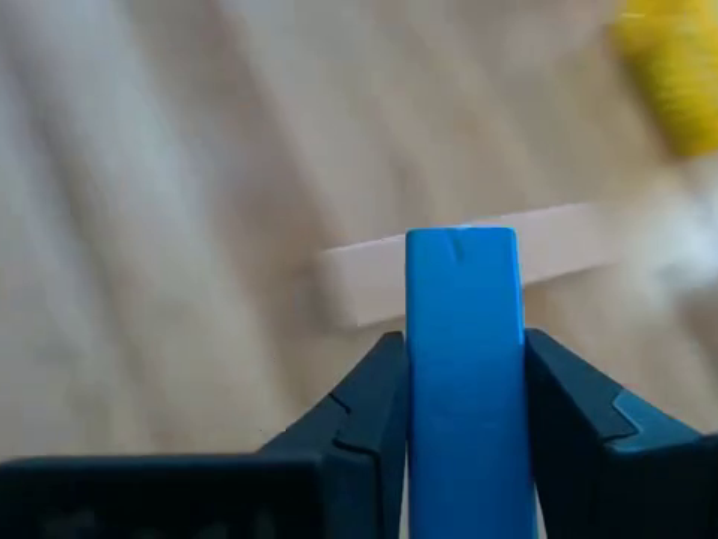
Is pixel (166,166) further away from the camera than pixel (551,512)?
yes
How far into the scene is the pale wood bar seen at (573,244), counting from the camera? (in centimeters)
21.5 cm
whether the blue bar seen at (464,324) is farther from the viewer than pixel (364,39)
no
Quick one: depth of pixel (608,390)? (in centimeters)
7.2 cm
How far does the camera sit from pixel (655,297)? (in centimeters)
21.6 cm
